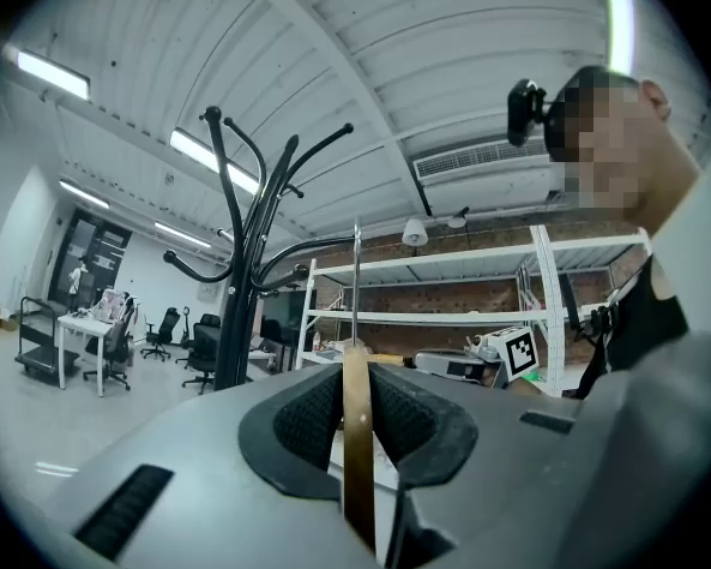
<question>Estimate the extra distance from the camera to the spot at column 325, row 258 compared with the spot at column 380, row 232. Answer in a sentence.</question>
<answer>The depth of the spot at column 325, row 258 exceeds that of the spot at column 380, row 232 by 0.47 m.</answer>
<question>Check: the spot at column 214, row 243 nearer than 1.4 m to camera?</question>
<answer>no</answer>
<question>For the spot at column 325, row 351 and the spot at column 359, row 113, how much farther from the camera is the first? Answer in a sentence.</question>
<answer>The depth of the spot at column 325, row 351 exceeds that of the spot at column 359, row 113 by 0.57 m.</answer>
<question>How far does the camera sit from the spot at column 446, row 196? Answer in a sentence.</question>
<answer>The range from the camera to the spot at column 446, row 196 is 1.56 m.</answer>
